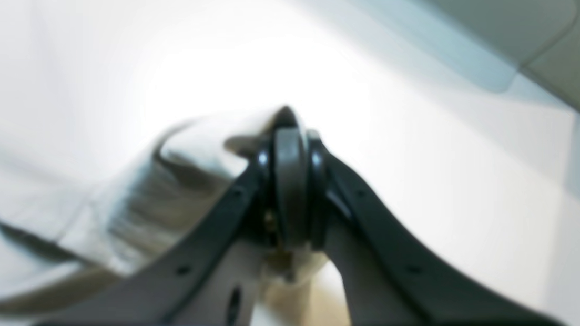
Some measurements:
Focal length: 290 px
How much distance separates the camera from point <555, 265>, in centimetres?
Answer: 28.8 centimetres
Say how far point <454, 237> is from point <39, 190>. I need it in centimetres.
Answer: 38.6 centimetres
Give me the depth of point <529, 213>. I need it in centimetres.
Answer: 30.6 centimetres
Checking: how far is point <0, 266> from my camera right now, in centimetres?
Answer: 22.8 centimetres
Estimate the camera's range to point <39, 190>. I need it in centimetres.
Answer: 24.9 centimetres
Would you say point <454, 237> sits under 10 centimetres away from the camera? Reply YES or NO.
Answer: NO
